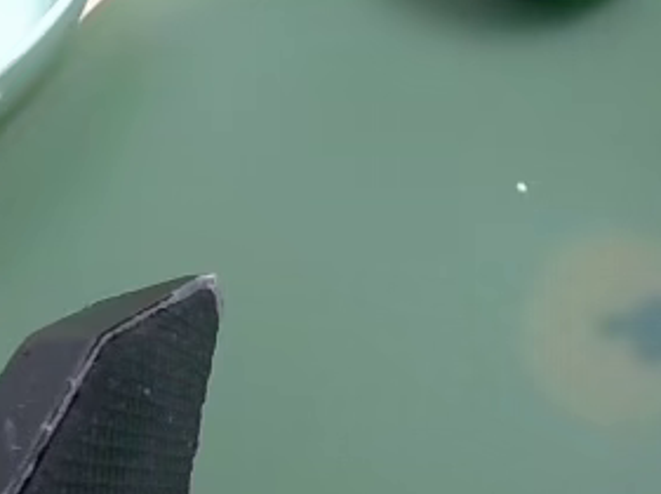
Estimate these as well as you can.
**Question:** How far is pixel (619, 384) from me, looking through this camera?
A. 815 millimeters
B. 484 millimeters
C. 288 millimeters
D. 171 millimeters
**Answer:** D

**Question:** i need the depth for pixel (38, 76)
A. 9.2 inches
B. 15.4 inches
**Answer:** A

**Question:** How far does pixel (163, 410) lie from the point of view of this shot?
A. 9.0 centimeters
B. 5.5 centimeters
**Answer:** A

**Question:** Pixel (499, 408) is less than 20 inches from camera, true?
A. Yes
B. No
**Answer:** A

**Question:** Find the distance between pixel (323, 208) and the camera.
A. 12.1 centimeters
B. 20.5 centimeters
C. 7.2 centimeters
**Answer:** B

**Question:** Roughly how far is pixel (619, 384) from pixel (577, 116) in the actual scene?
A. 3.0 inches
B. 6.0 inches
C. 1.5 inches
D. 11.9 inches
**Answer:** A

